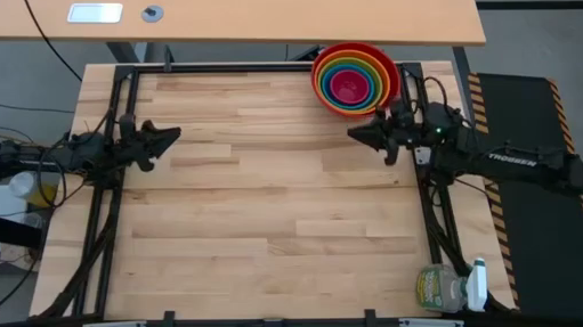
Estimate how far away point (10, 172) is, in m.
0.93
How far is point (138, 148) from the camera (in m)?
0.78
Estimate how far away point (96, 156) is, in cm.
79.1
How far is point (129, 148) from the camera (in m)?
0.85
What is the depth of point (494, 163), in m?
0.87
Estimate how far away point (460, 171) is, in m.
0.90
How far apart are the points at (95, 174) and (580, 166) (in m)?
1.11
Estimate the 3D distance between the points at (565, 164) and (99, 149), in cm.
102.5
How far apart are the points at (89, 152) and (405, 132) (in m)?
0.69
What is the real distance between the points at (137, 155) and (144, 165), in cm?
2.8
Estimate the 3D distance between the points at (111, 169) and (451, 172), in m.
0.83
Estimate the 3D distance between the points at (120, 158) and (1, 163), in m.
0.30
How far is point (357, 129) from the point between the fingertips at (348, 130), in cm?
2.3
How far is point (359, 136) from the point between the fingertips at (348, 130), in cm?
3.0
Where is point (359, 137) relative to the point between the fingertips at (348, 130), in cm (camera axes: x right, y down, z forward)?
2.4, 1.6, -1.3
